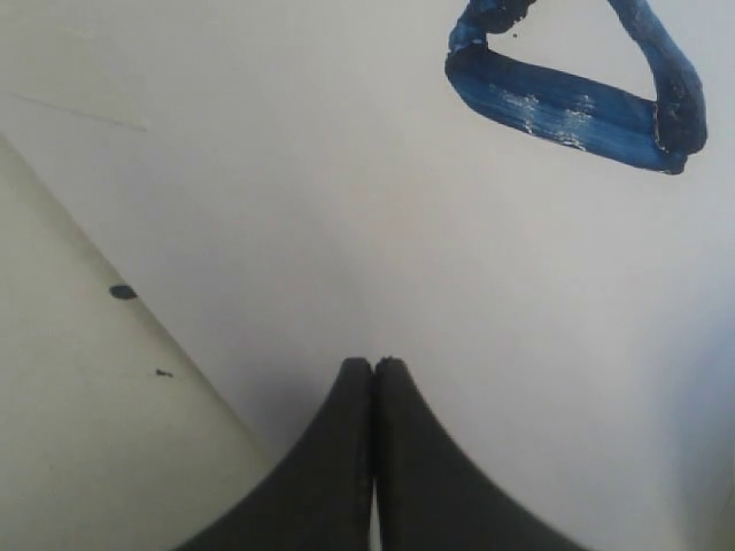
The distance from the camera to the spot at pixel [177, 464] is 113 millimeters.
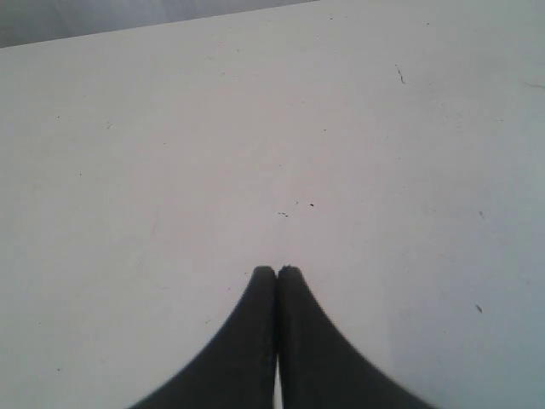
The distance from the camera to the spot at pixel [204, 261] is 295 millimeters.
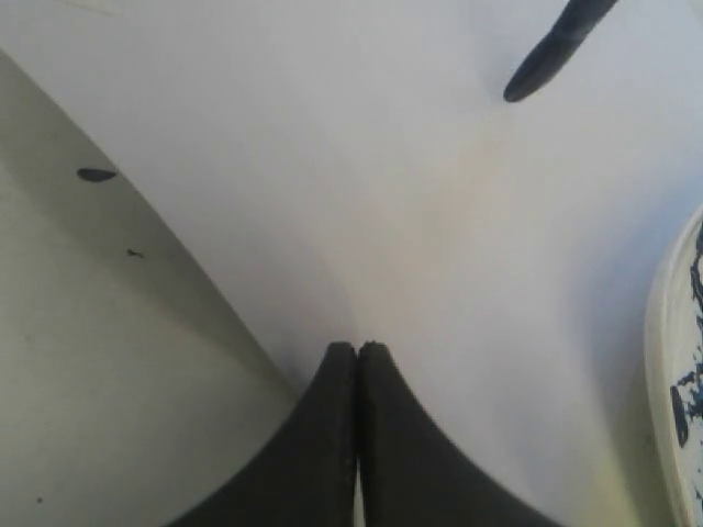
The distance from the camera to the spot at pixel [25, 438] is 96 millimeters.
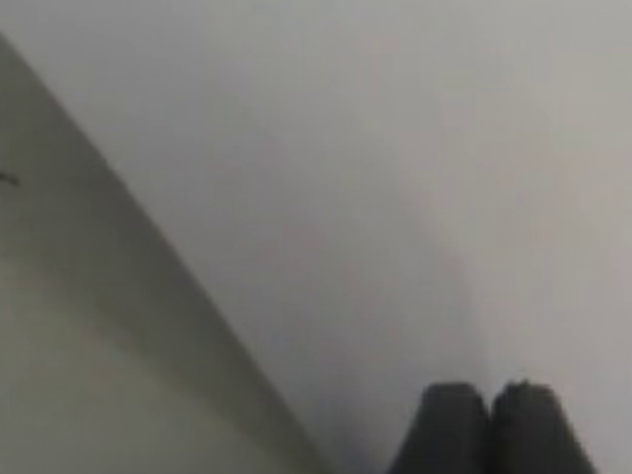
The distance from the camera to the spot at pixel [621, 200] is 148 millimeters.
